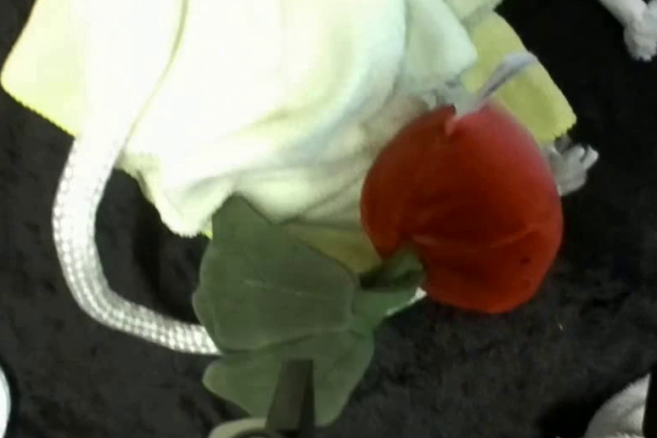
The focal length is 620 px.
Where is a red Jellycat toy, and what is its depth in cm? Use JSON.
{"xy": [458, 189], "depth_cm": 20.9}
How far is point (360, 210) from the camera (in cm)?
24.5
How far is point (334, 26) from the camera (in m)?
0.197
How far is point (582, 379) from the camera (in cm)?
33.0
